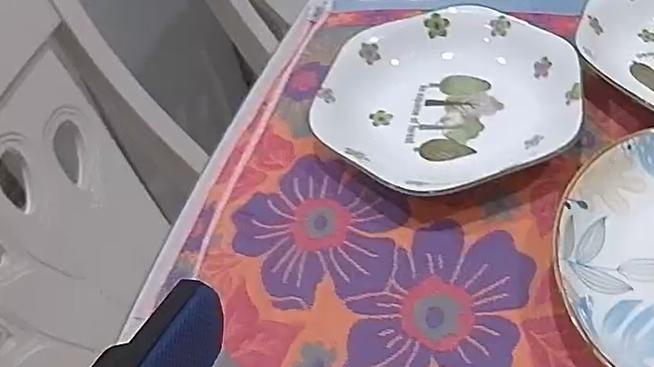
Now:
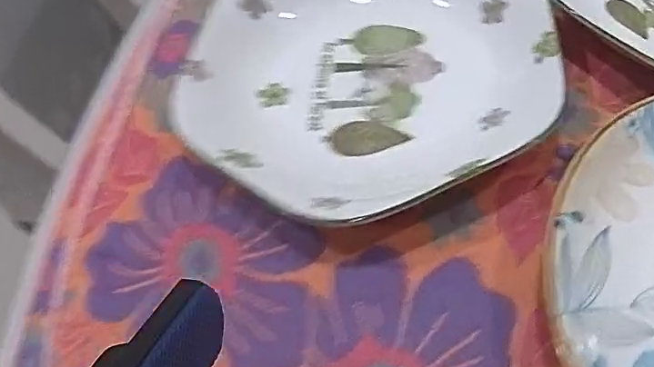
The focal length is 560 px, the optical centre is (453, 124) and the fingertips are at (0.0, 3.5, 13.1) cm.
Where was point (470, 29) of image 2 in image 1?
[524, 81]
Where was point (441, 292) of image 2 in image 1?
[486, 251]
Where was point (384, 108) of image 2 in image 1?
[458, 131]
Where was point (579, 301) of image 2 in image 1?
[576, 260]
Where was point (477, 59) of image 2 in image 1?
[527, 102]
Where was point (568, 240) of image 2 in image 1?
[573, 218]
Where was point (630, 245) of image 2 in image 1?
[621, 230]
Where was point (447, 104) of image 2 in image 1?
[502, 131]
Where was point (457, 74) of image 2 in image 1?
[511, 111]
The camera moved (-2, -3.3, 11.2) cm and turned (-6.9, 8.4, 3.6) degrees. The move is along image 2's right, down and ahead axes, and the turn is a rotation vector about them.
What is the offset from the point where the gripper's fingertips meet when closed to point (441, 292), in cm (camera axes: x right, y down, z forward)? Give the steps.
In image 1: (486, 251)
Lens distortion: small
Without the rotation = (486, 251) rotated by (6.9, -8.4, -3.6) degrees = (410, 182)
Parallax in y = 182 − 292 = -110 px
Pixels from centre = 182 − 124 = 58 px
Depth = (focal length × move down − pixels from centre × move ahead) ÷ parallax = (560 × (-3.3) − 58 × 11.2) ÷ (-110) = (-1848 − 649.6) ÷ (-110) = -2497.6 ÷ (-110) = 22.7 cm
Right of the camera ≈ -0.5 cm
Down from the camera ≈ 7.1 cm
From the fingertips = (right, down, depth) − fingertips = (-0.5, 7.1, 22.7) − (0.0, 3.5, 13.1) = (-0.5, 3.6, 9.6) cm
If I closed now, would that point be between the fingertips? no
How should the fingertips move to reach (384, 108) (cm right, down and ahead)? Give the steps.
In image 1: (458, 131)
Lens distortion: small
Without the rotation = (458, 131) rotated by (6.9, -8.4, -3.6) degrees = (373, 65)
Parallax in y = 65 − 108 = -43 px
Pixels from centre = 65 − 124 = -59 px
Depth = (focal length × move down − pixels from centre × move ahead) ÷ parallax = (560 × (-3.3) − (-59) × 11.2) ÷ (-43) = (-1848 − (-660.8)) ÷ (-43) = -1187.2 ÷ (-43) = 27.6 cm
Right of the camera = (x − centre x) × depth ÷ focal length = (384 − 453) × 27.6 ÷ 560 = -3.4 cm
Down from the camera = (y − centre y) × depth ÷ focal length = (108 − 124) × 27.6 ÷ 560 = -0.8 cm
From the fingertips = (right, down, depth) − fingertips = (-3.4, -0.8, 27.6) − (0.0, 3.5, 13.1) = (-3.4, -4.3, 14.5) cm
If I closed now, would that point be between the fingertips? no
